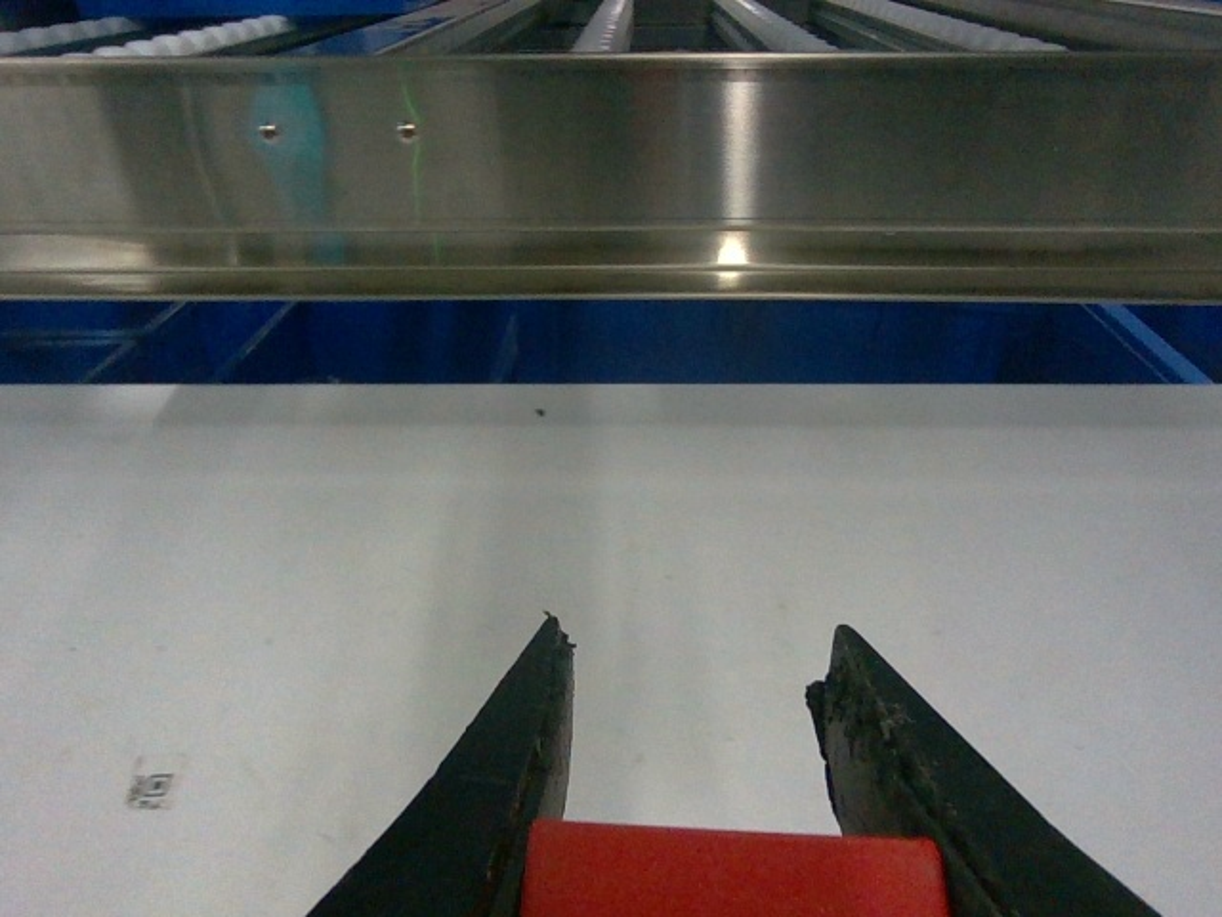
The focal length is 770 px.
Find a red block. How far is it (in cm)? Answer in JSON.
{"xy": [587, 870], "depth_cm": 6.3}
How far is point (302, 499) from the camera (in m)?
0.380
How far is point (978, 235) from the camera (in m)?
0.341
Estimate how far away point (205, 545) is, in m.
0.359
